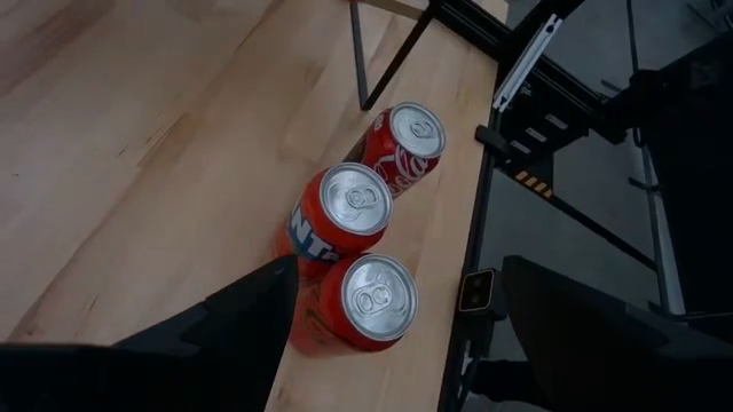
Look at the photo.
I'm aiming for the slim can @ column 335, row 227: left or right from here?

left

How far forward until the jaws are level with the slim can @ column 335, row 227? [cm] A rough figure will do. Just the number.

13

